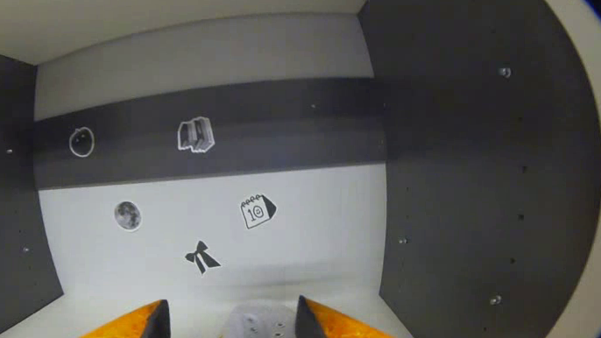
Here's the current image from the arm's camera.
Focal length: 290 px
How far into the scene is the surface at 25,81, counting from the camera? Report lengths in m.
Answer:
Around 0.233 m.
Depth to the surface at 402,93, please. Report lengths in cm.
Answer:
Around 27.4 cm.
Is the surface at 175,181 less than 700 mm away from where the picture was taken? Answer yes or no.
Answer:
Yes.
